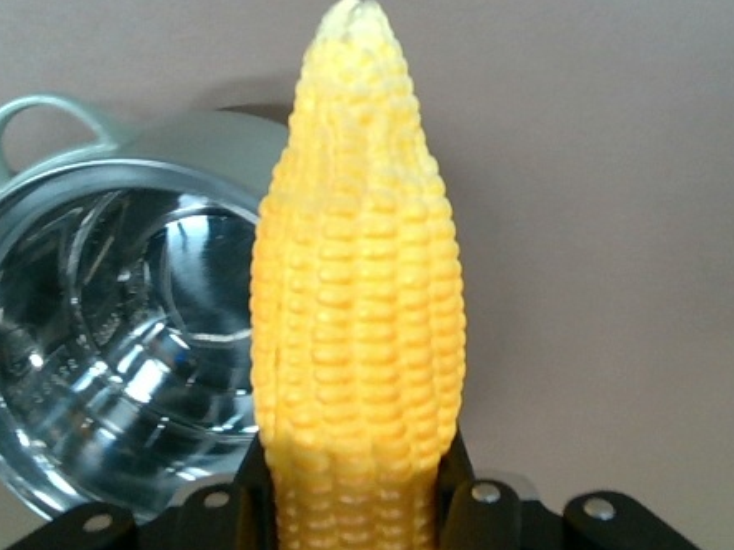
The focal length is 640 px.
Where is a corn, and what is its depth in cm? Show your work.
Position in the image: (355, 289)
Edges: (252, 298), (461, 298)
Size in the image = 461 - 252 = 209 px
True size ≈ 4.1 cm
Depth = focal length * true size / size in the image = 640 * 4.1 / 209 = 12.6 cm
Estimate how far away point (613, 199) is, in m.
0.411
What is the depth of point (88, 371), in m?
0.398
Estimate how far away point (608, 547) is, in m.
0.100
